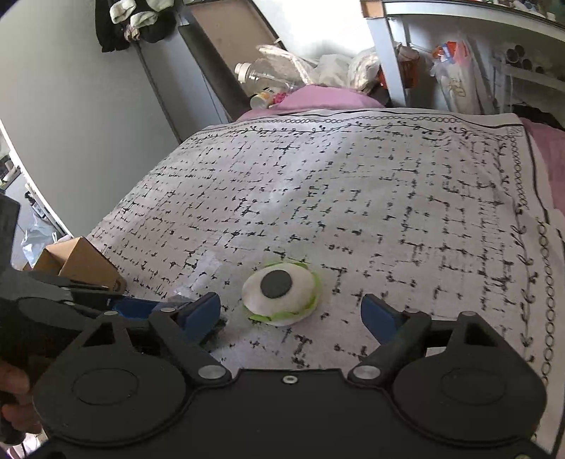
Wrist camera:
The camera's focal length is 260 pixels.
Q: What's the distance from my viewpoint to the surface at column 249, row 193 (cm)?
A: Close to 37 cm.
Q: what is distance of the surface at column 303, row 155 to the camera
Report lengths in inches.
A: About 16 in.
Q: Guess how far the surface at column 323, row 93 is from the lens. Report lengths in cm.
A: About 58 cm from the camera.
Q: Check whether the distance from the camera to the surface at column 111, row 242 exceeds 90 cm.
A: no
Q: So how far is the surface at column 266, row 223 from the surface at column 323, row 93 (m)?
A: The distance is about 0.45 m.
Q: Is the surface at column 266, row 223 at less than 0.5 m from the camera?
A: yes
